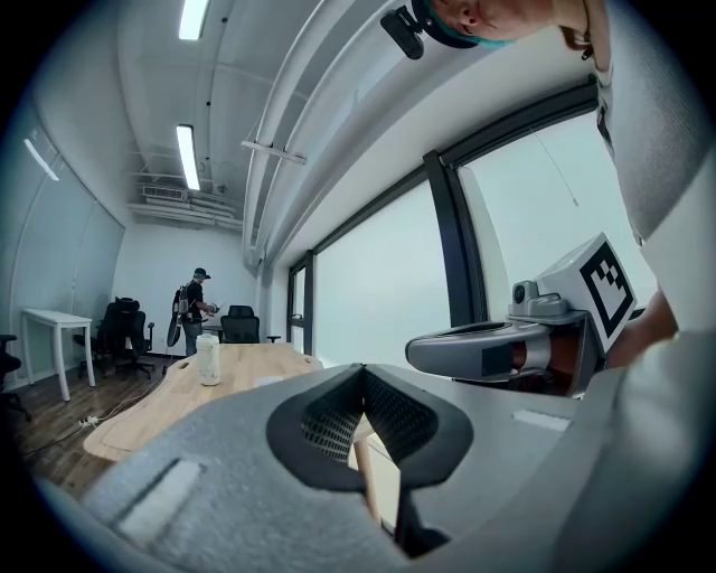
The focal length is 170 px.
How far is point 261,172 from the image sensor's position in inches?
39.88

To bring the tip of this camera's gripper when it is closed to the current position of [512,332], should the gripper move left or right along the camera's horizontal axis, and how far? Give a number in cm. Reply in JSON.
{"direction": "right", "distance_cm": 9.3}

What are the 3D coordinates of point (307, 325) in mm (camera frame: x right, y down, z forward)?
(-614, 506, 1845)

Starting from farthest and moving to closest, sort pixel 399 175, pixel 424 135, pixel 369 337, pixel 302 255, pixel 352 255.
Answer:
pixel 302 255 > pixel 352 255 > pixel 369 337 > pixel 399 175 > pixel 424 135

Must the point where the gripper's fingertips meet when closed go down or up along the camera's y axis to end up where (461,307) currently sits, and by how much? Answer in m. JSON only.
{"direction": "down", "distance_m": 0.042}

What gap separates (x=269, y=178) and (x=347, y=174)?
2115 mm

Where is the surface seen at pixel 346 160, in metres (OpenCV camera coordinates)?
(-0.088, -0.725, 0.888)

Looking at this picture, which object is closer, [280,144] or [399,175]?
[399,175]

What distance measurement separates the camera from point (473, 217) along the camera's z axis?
602 mm

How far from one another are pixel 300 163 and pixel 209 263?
10.544 ft

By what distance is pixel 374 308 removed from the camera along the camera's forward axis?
109.9 cm

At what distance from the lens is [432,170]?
0.69m

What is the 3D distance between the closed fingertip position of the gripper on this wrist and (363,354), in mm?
1124

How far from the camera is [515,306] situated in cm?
12.8

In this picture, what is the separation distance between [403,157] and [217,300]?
3781 millimetres

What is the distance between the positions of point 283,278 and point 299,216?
1.40 m

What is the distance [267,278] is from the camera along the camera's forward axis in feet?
10.06

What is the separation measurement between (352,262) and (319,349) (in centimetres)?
103.4

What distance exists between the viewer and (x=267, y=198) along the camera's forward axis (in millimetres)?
1322

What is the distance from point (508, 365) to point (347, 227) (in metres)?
1.41

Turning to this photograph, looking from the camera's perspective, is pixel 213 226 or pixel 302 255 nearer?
pixel 302 255

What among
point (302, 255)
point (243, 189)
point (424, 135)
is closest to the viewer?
point (424, 135)

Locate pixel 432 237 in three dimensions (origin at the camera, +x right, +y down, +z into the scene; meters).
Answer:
(0.362, -0.218, 0.802)

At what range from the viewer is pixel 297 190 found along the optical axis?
1.29 meters

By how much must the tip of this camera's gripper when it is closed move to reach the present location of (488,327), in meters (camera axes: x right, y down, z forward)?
(0.112, -0.010, 0.024)

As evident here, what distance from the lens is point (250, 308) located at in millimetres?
2056
